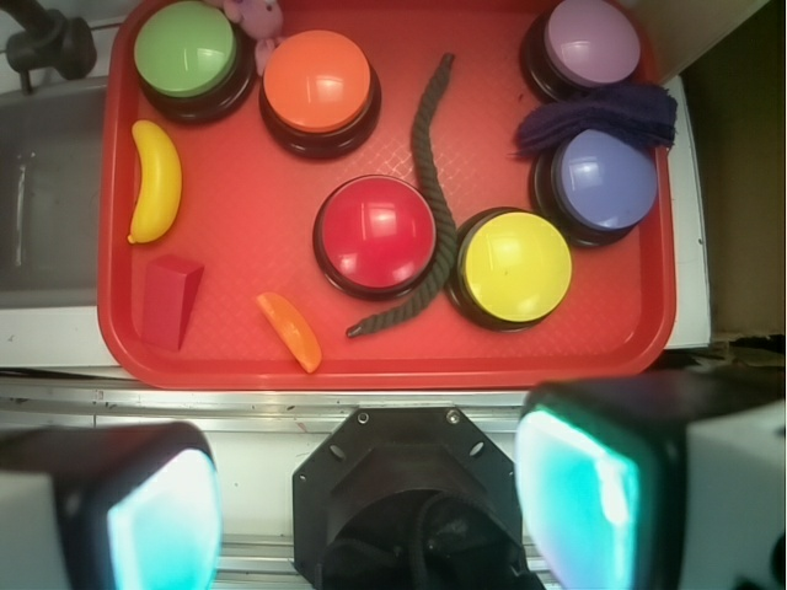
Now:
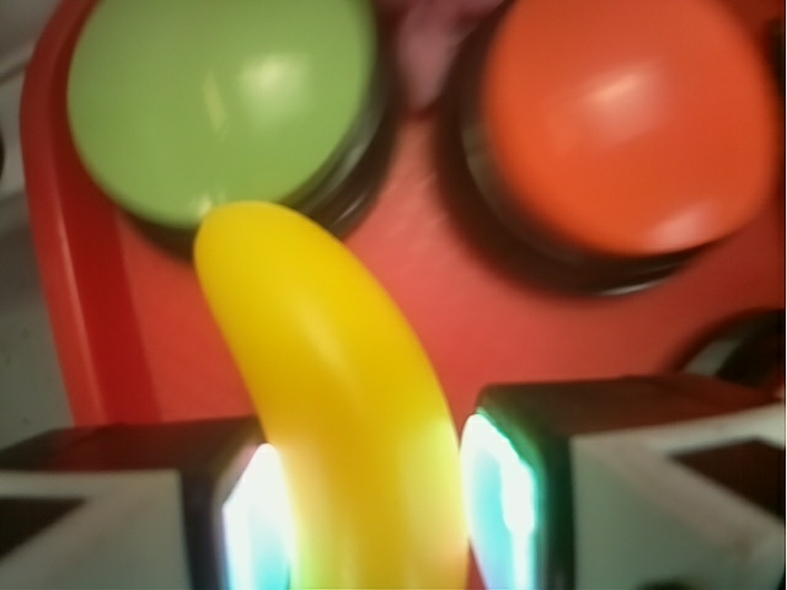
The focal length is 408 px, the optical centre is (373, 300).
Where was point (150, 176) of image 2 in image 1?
[164, 75]
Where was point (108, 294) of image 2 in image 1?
[137, 120]
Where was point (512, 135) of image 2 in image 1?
[268, 85]
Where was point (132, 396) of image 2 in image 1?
[133, 158]
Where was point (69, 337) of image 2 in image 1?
[119, 128]
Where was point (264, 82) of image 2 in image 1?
[203, 56]
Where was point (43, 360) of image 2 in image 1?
[101, 143]
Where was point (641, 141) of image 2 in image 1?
[305, 93]
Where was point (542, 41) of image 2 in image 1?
[283, 60]
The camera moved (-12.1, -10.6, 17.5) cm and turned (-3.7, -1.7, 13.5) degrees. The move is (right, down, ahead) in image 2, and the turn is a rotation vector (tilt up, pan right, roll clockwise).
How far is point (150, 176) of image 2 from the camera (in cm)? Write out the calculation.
Match in image 1: (164, 75)
Lens distortion: too large to triangulate
Depth ~ 8.0 cm
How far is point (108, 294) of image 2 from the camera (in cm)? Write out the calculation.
Match in image 1: (137, 120)
Lens distortion: too large to triangulate
Depth ~ 11.0 cm
